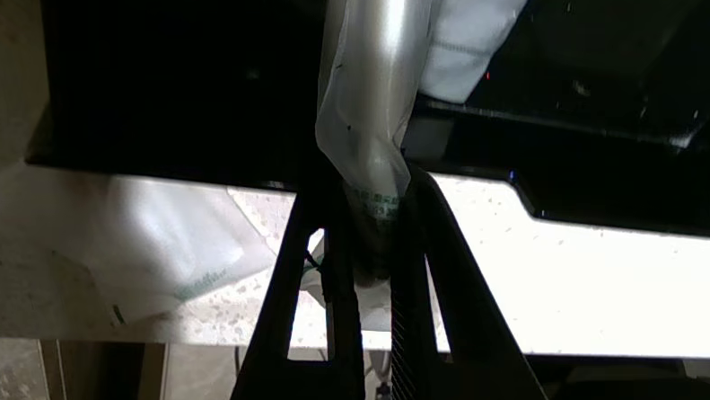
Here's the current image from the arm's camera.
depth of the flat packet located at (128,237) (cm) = 19.2
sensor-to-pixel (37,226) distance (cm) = 18.6
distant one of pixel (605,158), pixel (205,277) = pixel (205,277)
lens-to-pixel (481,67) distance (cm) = 17.2
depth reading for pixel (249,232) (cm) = 21.2
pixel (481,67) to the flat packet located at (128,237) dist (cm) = 12.5
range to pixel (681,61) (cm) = 18.1
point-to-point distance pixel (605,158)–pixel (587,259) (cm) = 8.4
